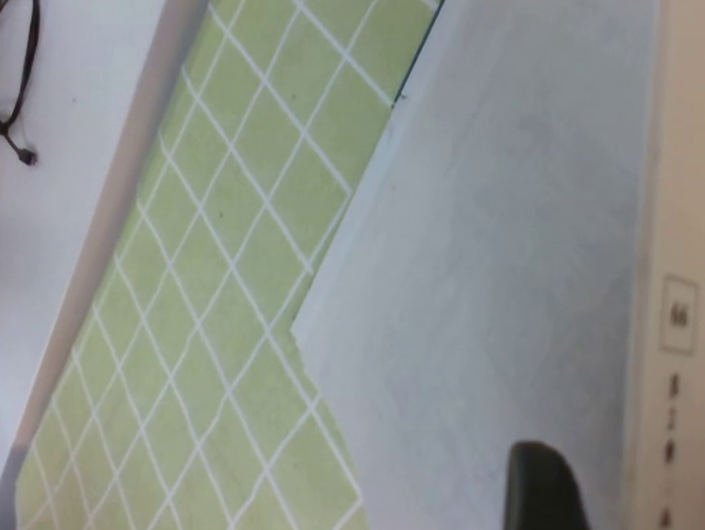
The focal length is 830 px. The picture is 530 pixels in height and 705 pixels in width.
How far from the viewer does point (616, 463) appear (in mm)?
198

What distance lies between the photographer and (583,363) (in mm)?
211

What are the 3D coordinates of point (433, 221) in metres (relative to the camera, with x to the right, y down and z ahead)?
(0.029, -0.016, 0.295)

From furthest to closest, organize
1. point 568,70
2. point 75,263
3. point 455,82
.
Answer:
1. point 75,263
2. point 455,82
3. point 568,70

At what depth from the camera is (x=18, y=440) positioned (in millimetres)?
621

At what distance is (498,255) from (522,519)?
16.6 centimetres

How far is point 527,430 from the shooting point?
0.740ft

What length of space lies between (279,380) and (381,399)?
0.301ft

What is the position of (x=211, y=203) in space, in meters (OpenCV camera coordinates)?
(-0.075, -0.033, 0.444)

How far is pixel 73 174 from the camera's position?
59.8 cm

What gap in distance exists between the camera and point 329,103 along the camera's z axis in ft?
1.238

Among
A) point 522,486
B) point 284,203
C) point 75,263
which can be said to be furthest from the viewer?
point 75,263

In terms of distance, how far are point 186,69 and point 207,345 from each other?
16.4cm

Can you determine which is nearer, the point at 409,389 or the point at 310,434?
the point at 409,389

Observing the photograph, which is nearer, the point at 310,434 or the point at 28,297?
the point at 310,434

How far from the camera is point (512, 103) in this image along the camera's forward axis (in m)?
0.269

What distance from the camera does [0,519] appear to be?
0.646 meters

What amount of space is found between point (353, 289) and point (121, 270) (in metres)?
0.231

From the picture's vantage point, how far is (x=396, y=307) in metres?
0.303

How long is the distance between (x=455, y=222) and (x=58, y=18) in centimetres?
48.8

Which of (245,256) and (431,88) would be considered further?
(245,256)

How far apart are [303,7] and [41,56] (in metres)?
0.354

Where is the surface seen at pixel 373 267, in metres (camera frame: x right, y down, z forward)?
(0.008, 0.001, 0.326)
